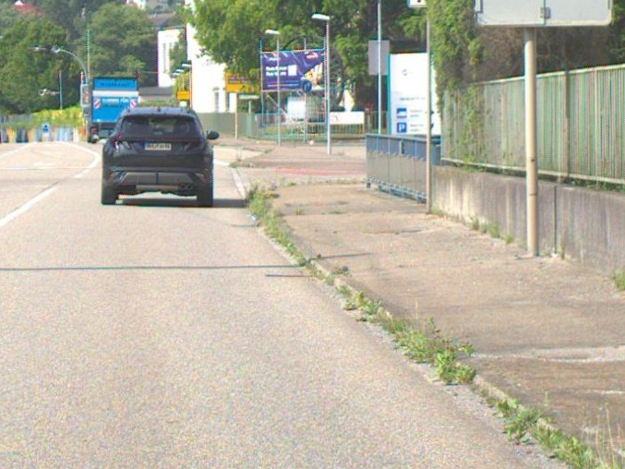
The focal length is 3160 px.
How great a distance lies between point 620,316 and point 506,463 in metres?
8.63

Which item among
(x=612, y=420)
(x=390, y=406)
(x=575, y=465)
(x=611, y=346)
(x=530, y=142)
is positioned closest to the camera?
(x=575, y=465)

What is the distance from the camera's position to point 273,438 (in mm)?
15348

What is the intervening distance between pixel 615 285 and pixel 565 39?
14.9 feet

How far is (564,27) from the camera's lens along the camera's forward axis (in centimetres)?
3002

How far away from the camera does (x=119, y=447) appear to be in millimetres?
14930

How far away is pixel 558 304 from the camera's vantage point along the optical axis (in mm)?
24611

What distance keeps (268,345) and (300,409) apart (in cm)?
458

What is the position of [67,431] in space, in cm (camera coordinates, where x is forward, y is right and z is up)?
(1552, -120, -96)

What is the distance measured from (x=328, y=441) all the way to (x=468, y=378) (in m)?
3.38

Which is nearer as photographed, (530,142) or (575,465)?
(575,465)

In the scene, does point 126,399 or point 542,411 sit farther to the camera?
point 126,399

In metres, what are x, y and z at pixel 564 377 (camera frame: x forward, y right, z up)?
(18.17, 1.44, -0.81)

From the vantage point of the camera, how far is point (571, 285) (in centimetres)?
2661

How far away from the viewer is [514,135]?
3782cm

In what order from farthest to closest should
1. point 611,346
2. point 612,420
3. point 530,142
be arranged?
point 530,142, point 611,346, point 612,420

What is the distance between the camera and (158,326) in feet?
76.9

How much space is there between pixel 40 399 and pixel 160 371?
6.50 ft

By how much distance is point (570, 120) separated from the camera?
106 ft

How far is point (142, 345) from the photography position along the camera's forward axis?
21246 millimetres

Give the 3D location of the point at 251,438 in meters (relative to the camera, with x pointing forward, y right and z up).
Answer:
(15.35, -0.30, -0.98)

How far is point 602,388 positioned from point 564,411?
3.76ft
